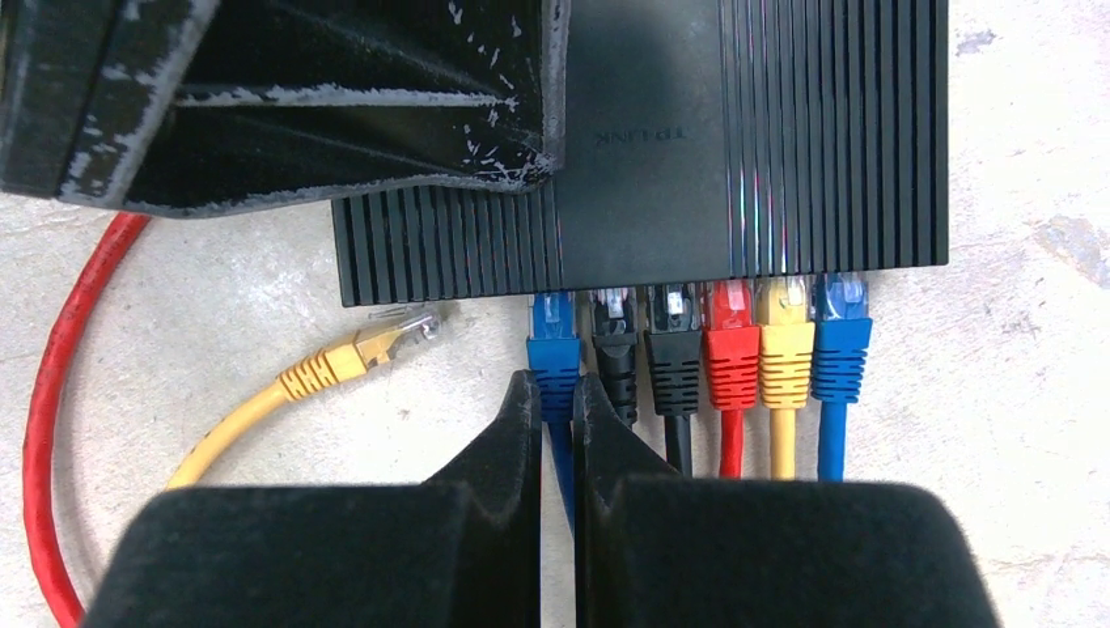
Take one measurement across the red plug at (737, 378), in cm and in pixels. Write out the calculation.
Real size: about 1.2 cm
Edge pixels: (708, 379), (756, 378)
Apparent size = sqrt((756 - 708)^2 + (379 - 378)^2) = 48 px
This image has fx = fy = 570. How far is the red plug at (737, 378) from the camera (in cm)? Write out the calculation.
Distance = focal length * real size / apparent size = 570 * 1.2 / 48 = 14.2 cm
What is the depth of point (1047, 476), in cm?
16.3
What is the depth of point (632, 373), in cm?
14.4
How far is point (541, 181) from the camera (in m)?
0.121
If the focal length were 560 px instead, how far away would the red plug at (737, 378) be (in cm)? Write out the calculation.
Distance = focal length * real size / apparent size = 560 * 1.2 / 48 = 14.0 cm
